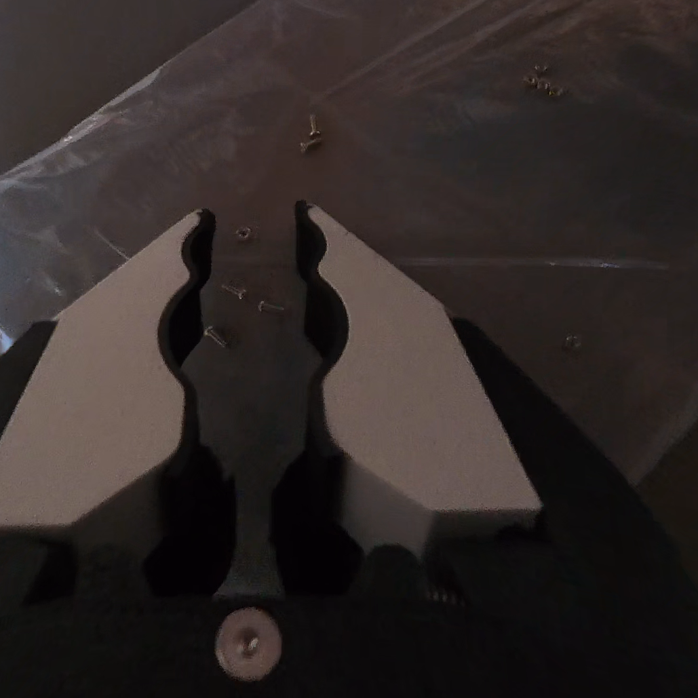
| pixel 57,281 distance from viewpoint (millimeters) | 141 |
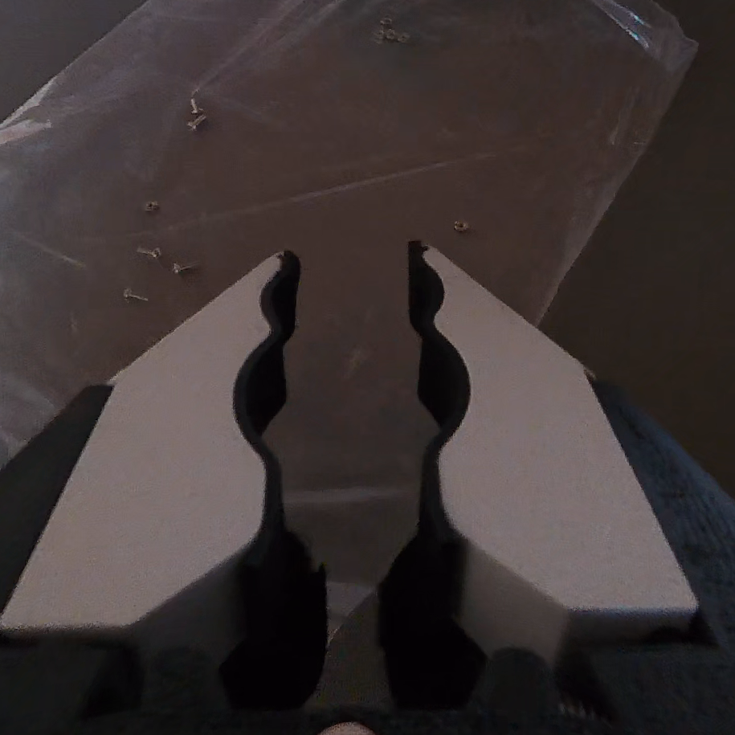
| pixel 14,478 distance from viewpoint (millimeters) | 80 |
